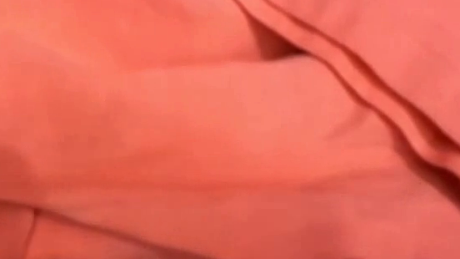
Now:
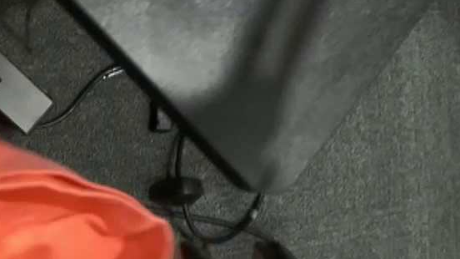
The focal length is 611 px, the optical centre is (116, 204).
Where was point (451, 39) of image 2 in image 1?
out of view
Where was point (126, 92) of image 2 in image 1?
out of view
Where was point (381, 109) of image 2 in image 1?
out of view
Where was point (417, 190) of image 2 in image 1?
out of view
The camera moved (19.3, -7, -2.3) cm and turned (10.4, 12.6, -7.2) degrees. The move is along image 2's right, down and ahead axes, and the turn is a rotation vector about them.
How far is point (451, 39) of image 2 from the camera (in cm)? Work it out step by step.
In image 1: out of view, so can't triangulate
Depth by eye ≈ 127.5 cm
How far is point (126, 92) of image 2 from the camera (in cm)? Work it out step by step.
In image 1: out of view, so can't triangulate
Depth by eye ≈ 110.5 cm
